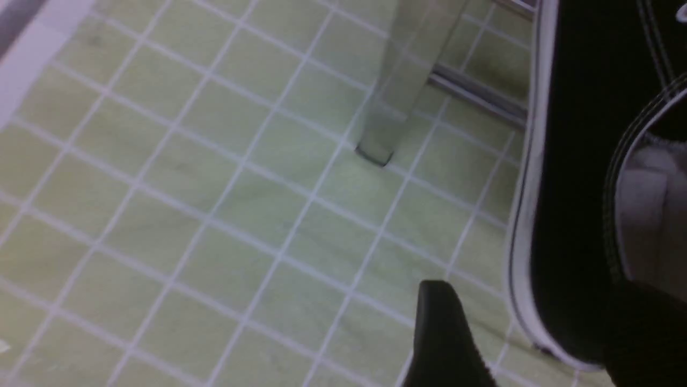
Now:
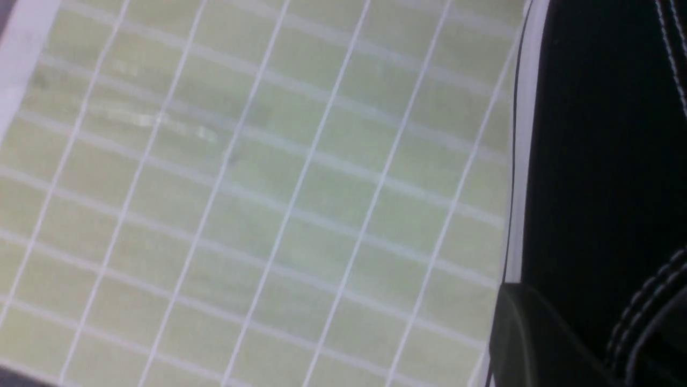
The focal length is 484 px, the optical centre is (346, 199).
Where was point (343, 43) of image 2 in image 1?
[240, 311]
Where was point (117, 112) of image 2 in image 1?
out of view
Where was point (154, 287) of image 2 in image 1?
out of view
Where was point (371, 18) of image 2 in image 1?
[274, 286]
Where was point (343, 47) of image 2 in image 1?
[240, 316]
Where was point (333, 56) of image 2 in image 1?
[227, 325]
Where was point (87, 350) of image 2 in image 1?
out of view
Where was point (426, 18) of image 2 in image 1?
[332, 292]
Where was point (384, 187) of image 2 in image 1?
out of view
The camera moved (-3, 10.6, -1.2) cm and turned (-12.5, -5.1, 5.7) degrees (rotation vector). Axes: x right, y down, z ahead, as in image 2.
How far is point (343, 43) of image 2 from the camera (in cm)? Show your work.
In image 1: (240, 311)
Lens distortion: small
With the camera's turn undone = (240, 311) rotated by (12.5, 5.1, -5.7) degrees = (293, 210)
Parallax in y = 210 - 43 = 167 px
Pixels from centre = 210 - 199 = 11 px
Depth = (focal length * move down - pixels from centre * move ahead) / parallax = (484 * 10.6 - 11 * (-1.2)) / 167 = (5130.4 - (-13.2)) / 167 = 5143.6 / 167 = 30.8 cm
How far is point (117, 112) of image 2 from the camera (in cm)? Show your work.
In image 1: out of view, so can't triangulate
Estimated depth ≈ 30.9 cm
